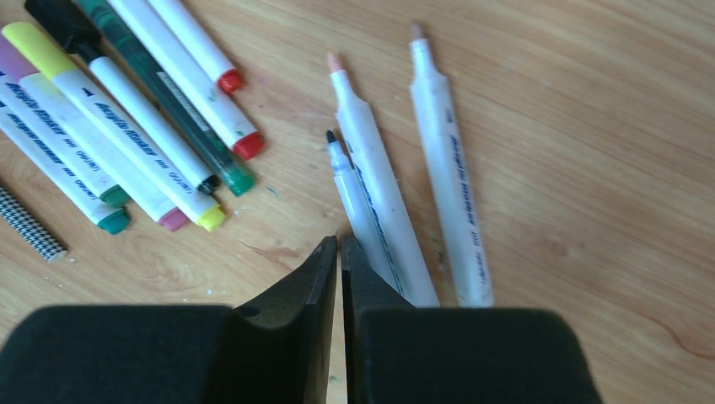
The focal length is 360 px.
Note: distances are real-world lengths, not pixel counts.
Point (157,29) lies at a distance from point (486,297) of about 16 centimeters.
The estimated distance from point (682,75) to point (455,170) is 7 centimeters.
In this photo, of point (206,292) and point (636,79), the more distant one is point (206,292).
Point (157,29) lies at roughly 14 centimeters from the camera.
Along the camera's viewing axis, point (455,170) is 12 centimeters out.
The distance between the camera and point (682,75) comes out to 11 centimeters.
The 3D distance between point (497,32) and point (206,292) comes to 17 centimeters.
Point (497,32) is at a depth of 12 centimeters.
